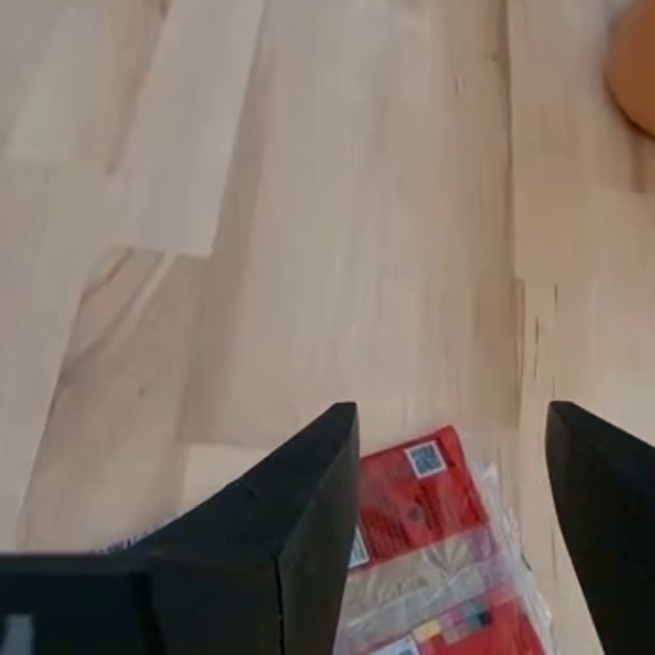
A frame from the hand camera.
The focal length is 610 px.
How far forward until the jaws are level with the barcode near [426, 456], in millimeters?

Around 115 millimeters forward.

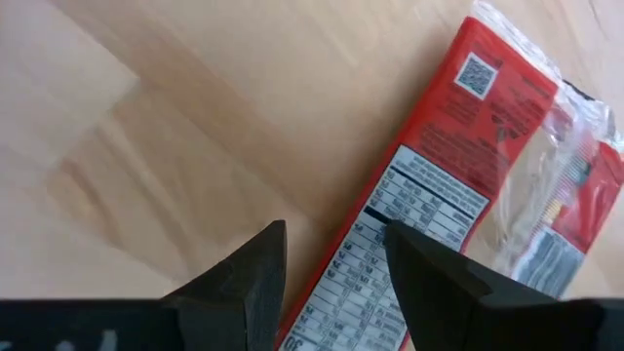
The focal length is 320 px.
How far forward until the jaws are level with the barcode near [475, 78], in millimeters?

Around 13 millimeters forward.

